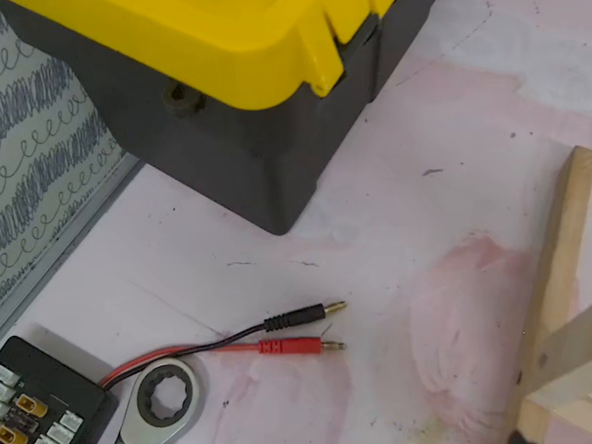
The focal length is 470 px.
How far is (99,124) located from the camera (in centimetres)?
34.4

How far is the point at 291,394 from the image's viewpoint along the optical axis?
0.248 m

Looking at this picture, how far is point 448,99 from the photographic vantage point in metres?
0.336

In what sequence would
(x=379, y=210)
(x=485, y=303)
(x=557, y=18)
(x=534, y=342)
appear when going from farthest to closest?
(x=557, y=18)
(x=379, y=210)
(x=485, y=303)
(x=534, y=342)

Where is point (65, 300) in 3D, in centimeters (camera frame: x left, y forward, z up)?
(13.8, 27.9, -4.3)

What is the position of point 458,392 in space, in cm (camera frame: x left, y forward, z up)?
(-8.0, 24.3, -7.9)

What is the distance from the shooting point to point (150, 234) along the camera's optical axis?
0.978ft

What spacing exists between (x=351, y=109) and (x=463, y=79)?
0.103 metres

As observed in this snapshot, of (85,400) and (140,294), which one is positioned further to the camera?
(140,294)

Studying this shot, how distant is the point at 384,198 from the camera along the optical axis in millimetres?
300

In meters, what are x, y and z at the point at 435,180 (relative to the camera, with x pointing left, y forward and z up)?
(-0.087, 0.304, 0.025)

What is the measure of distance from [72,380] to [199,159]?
0.411ft

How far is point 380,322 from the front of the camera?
0.263 m

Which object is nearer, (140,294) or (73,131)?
(140,294)

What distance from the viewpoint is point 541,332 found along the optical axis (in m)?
0.233

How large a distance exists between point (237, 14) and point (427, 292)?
0.178 metres

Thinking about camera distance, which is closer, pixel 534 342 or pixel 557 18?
pixel 534 342

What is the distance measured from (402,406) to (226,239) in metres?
0.133

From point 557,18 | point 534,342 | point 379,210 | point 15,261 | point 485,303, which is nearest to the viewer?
point 534,342

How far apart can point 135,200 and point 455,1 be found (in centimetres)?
29.0

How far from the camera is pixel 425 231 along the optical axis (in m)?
0.288

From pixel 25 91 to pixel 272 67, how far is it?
0.659 feet

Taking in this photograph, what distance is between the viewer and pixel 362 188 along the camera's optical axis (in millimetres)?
305
